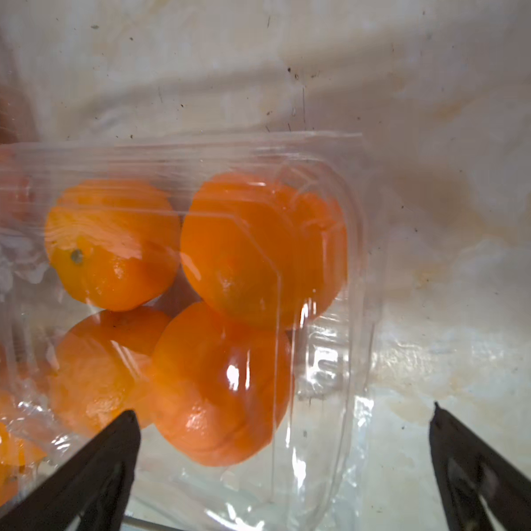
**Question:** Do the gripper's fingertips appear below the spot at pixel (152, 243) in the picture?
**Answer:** Yes.

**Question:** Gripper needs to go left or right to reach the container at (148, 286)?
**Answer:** left

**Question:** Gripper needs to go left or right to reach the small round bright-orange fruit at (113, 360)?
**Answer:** left

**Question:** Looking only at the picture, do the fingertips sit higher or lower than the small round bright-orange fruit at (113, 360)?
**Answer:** Lower.

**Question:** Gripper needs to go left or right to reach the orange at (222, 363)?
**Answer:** left

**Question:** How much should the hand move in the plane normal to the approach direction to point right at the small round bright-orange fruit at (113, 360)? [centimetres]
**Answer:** 10 left, then 4 down

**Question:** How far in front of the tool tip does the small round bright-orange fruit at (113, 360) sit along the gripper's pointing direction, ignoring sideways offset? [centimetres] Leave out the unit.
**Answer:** 7

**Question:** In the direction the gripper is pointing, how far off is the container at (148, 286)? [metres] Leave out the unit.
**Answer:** 0.09

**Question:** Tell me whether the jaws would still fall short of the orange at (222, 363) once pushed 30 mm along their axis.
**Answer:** Yes.

